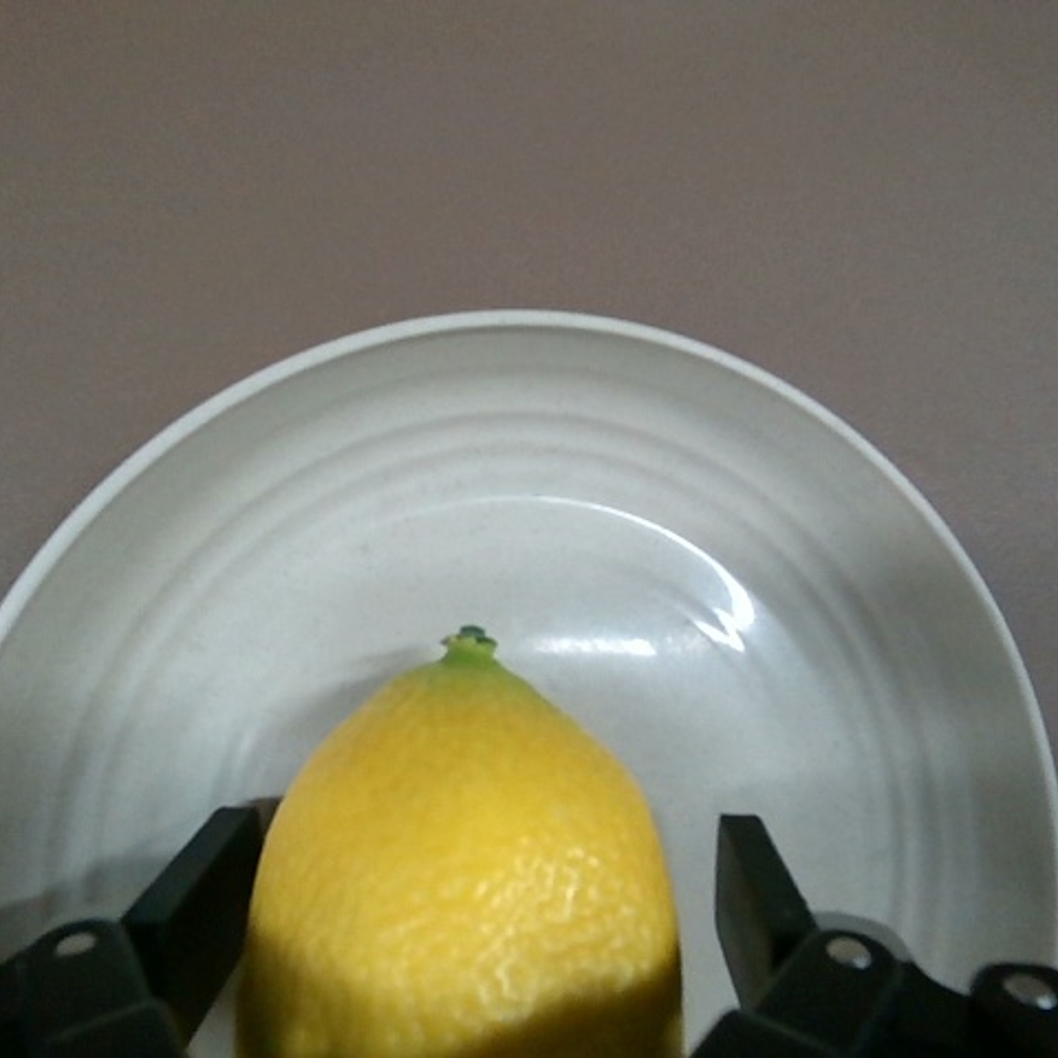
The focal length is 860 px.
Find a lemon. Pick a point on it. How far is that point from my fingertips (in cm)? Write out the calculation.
Where the fingertips would meet: at (488, 861), depth ≈ 16.4 cm
Lemon: at (459, 884), depth ≈ 10.1 cm
Ahead = object depth - fingertip depth = 10.1 - 16.4 = -6.3 cm
Right of the fingertips ≈ 0.0 cm
Down from the fingertips ≈ -2.1 cm
Distance = √(ahead² + right² + down²) = √((-6.3)² + 0.0² + (-2.1)²) = 6.6 cm
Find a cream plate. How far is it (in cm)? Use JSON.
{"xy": [492, 441], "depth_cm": 16.1}
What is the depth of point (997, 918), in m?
0.163
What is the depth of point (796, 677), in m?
0.173
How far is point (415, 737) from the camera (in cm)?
11.5
